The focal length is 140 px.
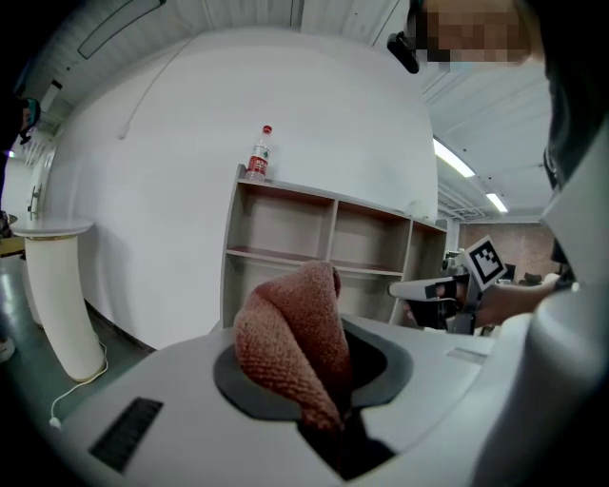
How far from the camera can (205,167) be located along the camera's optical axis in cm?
48.6

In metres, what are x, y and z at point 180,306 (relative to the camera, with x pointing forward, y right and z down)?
(0.504, -0.576, 0.295)

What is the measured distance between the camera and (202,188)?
1.613ft

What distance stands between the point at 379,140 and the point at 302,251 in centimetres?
64.9

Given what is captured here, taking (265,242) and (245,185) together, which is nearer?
(245,185)

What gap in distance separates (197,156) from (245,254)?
0.51m

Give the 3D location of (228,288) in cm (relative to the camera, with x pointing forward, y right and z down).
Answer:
(45.1, -26.5, 16.0)

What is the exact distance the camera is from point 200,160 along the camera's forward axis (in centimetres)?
48.0

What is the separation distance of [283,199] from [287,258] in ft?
0.77

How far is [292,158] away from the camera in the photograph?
0.53m

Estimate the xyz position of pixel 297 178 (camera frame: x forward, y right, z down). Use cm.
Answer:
(53.4, -3.2, -25.3)

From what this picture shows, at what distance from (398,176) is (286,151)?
52.8 centimetres

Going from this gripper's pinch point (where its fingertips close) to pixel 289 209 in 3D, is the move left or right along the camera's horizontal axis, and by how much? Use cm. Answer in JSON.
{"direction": "left", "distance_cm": 6.9}

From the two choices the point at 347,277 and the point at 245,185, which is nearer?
the point at 245,185

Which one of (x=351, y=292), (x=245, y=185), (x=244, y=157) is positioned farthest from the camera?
(x=351, y=292)

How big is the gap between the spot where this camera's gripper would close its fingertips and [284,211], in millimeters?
472

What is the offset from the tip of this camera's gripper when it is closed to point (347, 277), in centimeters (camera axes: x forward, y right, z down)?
(48.1, 17.2, 9.5)

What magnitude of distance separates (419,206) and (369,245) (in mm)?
266

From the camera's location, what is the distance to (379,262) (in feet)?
1.98

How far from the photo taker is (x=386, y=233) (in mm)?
599

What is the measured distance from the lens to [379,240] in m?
0.60

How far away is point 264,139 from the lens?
0.42 metres

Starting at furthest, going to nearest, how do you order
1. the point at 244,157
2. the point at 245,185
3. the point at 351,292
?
the point at 351,292 → the point at 244,157 → the point at 245,185

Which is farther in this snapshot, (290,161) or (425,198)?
(425,198)

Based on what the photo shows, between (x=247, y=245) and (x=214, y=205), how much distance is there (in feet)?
0.69

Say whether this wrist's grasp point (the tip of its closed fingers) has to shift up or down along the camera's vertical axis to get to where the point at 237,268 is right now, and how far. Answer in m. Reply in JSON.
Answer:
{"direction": "down", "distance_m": 0.049}

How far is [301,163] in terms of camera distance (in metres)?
0.53
